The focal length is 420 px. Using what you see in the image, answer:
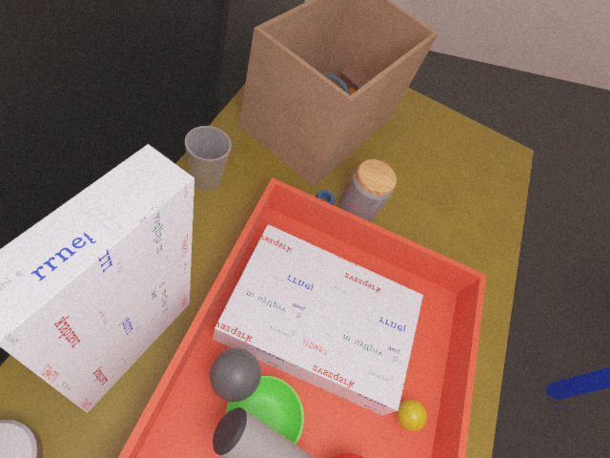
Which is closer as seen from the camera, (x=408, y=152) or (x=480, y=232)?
(x=480, y=232)

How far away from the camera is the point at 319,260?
0.671 m

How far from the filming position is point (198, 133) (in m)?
0.706

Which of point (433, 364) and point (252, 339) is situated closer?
point (252, 339)

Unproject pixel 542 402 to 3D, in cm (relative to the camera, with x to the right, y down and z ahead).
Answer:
(98.4, 71.6, 174.6)

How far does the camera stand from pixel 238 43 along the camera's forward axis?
4.098 ft

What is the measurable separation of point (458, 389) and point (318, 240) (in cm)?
32.5

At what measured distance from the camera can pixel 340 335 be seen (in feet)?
2.021

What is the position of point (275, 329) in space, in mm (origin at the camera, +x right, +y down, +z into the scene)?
(-41, 142, 597)

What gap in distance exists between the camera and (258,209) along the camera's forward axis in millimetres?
673

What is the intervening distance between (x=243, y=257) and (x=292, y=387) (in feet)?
0.741

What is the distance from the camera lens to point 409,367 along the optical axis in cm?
67.6

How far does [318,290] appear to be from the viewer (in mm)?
644

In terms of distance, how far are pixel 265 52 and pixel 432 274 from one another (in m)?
0.474

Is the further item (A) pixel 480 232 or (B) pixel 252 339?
(A) pixel 480 232

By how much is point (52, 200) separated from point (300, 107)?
0.503 metres

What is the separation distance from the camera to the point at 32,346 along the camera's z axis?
0.319 m
